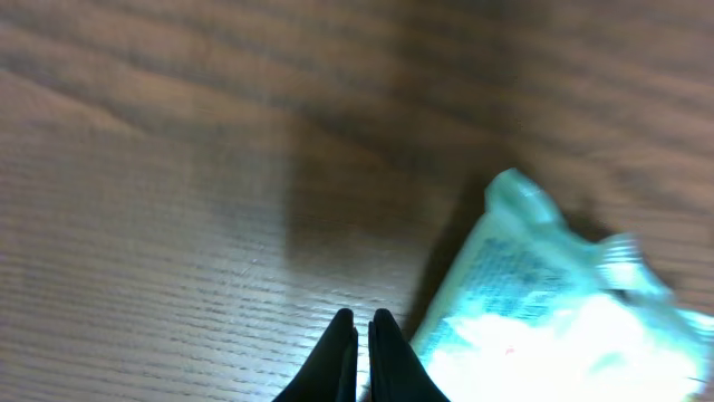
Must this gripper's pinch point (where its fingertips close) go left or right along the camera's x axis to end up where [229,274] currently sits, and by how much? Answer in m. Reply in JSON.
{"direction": "left", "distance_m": 0.045}

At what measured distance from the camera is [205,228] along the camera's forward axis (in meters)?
0.127

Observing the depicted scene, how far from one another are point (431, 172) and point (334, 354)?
0.248 feet

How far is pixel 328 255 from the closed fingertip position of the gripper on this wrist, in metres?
0.038

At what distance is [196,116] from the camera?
0.123m

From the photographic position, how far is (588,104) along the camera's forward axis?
125mm

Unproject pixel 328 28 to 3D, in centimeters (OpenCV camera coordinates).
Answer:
(-1.1, -5.8, 12.2)

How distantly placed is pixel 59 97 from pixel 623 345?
8.01 inches

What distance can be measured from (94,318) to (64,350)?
16 millimetres

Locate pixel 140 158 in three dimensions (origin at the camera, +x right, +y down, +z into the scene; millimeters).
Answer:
(-76, -15, 124)

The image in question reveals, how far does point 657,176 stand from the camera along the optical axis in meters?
0.127

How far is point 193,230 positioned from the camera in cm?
12.7

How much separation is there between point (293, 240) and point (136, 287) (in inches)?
2.33

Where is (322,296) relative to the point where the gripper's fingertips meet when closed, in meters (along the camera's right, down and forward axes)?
(-0.012, 0.000, 0.034)

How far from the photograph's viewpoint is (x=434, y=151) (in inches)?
4.94

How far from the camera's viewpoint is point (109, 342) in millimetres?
130

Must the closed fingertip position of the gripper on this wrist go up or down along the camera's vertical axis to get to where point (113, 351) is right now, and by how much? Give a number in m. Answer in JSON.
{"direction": "down", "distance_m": 0.021}

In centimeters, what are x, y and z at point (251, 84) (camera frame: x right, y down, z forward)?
(-3.7, -4.0, 12.3)

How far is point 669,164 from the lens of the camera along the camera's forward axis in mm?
127

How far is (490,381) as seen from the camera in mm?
121

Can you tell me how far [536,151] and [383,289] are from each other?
72 mm

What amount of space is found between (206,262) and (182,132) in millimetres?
46
